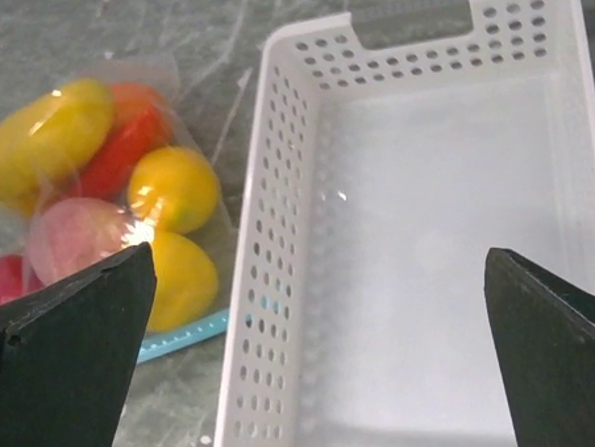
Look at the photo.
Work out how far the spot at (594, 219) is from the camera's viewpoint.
30.3cm, roughly.
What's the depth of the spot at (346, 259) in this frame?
The depth is 41.0cm.
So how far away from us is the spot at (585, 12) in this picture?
I'd estimate 40.5cm.
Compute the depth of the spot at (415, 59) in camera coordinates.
Looks like 40.7cm.
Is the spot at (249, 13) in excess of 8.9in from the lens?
Yes.
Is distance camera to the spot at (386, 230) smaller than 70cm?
Yes.
